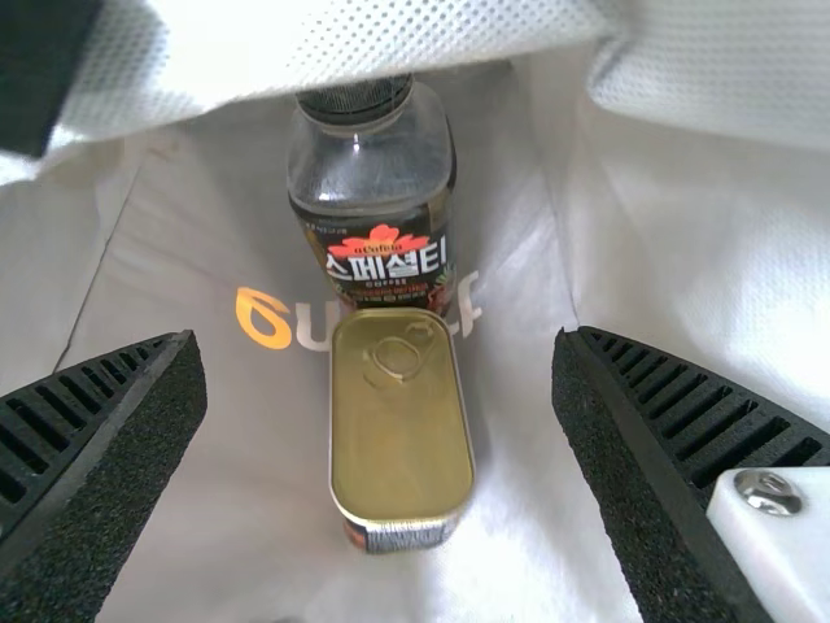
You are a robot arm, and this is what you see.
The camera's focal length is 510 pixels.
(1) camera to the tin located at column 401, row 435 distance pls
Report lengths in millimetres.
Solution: 208
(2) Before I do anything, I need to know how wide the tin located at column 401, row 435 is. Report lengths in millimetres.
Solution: 57
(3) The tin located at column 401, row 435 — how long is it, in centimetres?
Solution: 11
